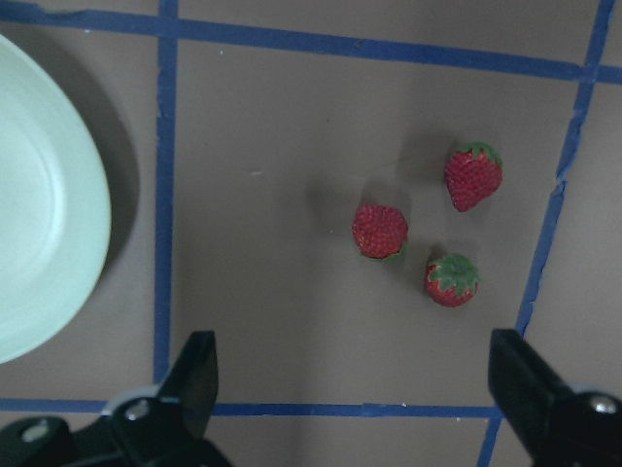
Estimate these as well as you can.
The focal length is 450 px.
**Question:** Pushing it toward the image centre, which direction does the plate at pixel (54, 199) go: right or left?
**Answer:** right

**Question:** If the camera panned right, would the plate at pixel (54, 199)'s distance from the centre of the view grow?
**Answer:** yes

